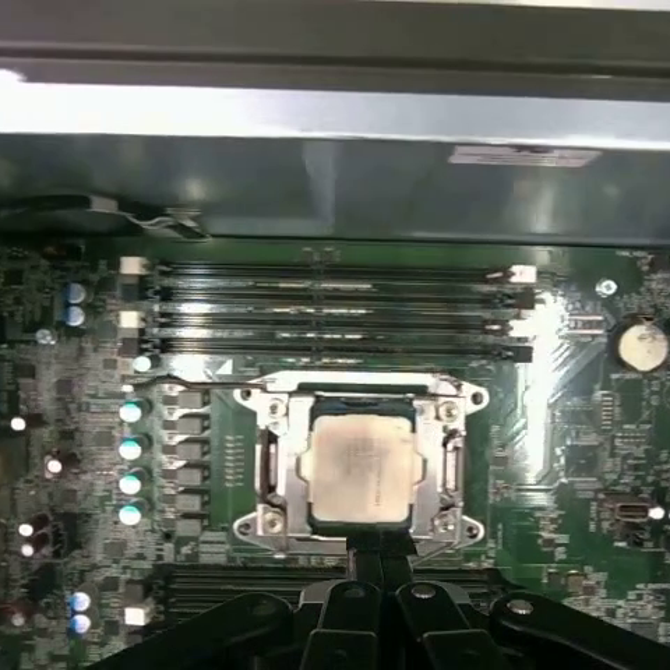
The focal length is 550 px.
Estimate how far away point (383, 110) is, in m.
0.076
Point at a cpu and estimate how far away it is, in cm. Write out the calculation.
Position in the image: (358, 469)
Edges: (298, 466), (423, 466)
Size in the image = 423 - 298 = 125 px
Real size ≈ 5.1 cm
Distance = focal length × real size / size in the image = 550 × 5.1 / 125 = 22.4 cm
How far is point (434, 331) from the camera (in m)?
0.226
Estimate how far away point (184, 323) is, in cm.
22.5
